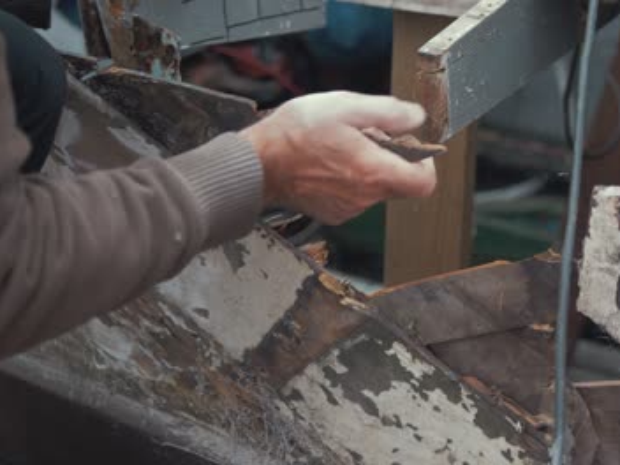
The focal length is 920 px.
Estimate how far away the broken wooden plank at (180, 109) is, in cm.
185.1
